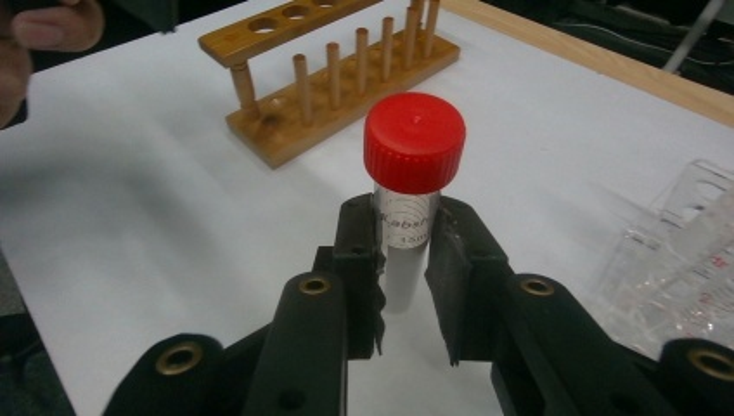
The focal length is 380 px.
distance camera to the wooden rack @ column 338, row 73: 30 centimetres.
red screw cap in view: Yes.
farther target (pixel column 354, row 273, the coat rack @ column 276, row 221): Not in view.
